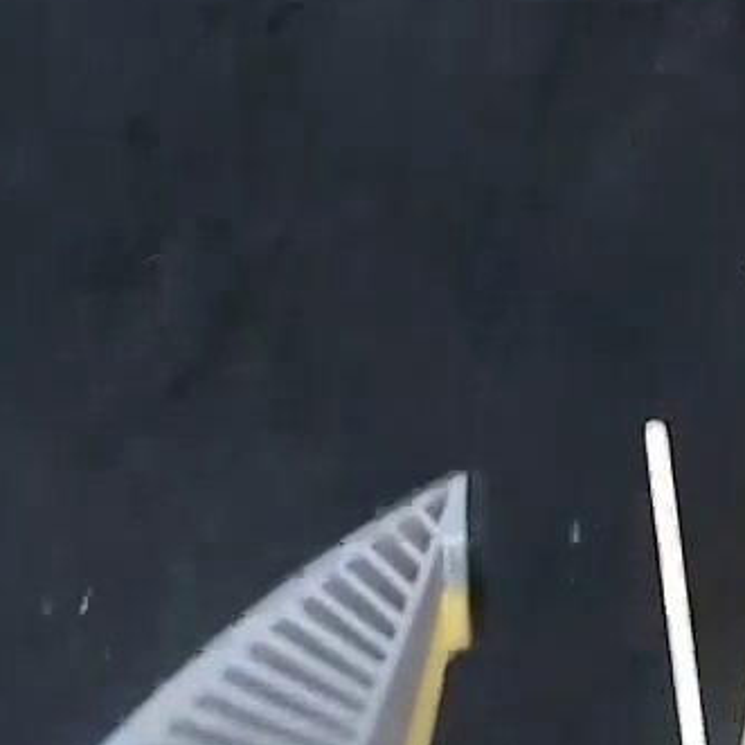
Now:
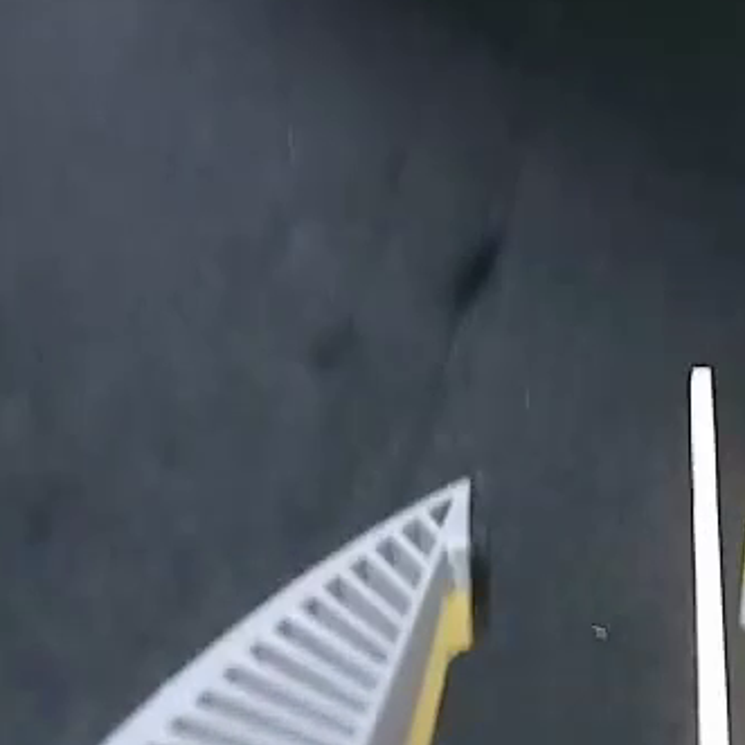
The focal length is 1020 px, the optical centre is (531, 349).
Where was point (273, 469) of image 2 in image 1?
[502, 45]
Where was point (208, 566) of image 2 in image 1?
[424, 109]
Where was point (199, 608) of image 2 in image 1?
[406, 144]
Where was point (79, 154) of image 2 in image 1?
out of view
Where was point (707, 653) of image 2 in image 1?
out of view
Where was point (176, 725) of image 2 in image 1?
on the gripper
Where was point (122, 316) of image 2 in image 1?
out of view
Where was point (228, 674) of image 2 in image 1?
on the gripper
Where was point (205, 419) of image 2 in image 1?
out of view
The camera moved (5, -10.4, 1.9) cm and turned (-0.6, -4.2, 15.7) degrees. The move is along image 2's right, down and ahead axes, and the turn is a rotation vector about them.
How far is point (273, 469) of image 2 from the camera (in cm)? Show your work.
Match in image 1: (502, 45)
Lens distortion: small
Without the rotation = (502, 45) rotated by (0.6, 4.2, -15.7) degrees = (493, 43)
Disparity in y = 43 - 469 = -426 px
Pixels from centre = 43 - 349 = -306 px
Depth = (focal length * move down - pixels from centre * move ahead) / disparity = (1020 * (-10.4) - (-306) * 1.9) / (-426) = (-10608 - (-581.4)) / (-426) = -10026.6 / (-426) = 23.5 cm
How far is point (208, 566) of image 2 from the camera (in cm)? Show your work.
Match in image 1: (424, 109)
Lens distortion: small
Without the rotation = (424, 109) rotated by (0.6, 4.2, -15.7) degrees = (436, 127)
Disparity in y = 127 - 566 = -439 px
Pixels from centre = 127 - 349 = -222 px
Depth = (focal length * move down - pixels from centre * move ahead) / disparity = (1020 * (-10.4) - (-222) * 1.9) / (-439) = (-10608 - (-421.8)) / (-439) = -10186.2 / (-439) = 23.2 cm
